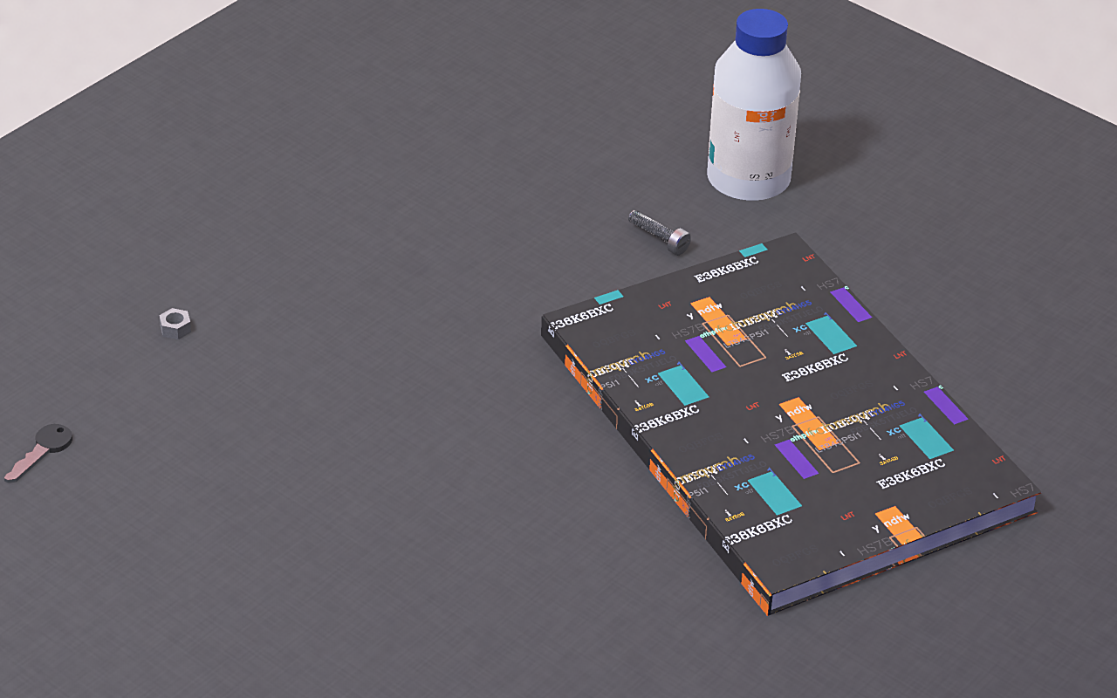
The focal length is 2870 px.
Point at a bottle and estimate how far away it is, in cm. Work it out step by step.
Position in the image: (754, 110)
Edge pixels: (712, 100), (797, 108)
Span in pixels = √((797 - 712)² + (108 - 100)²) = 85 px
Actual span ≈ 5.1 cm
Depth = focal length × actual span / span in pixels = 2870 × 5.1 / 85 = 172.2 cm
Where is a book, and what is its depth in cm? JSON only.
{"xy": [787, 420], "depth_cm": 156.0}
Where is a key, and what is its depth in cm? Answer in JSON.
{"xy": [44, 446], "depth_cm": 154.7}
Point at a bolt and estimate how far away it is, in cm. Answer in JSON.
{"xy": [670, 236], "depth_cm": 168.4}
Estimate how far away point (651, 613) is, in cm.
146.9
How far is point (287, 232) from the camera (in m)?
1.699
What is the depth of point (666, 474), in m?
1.532
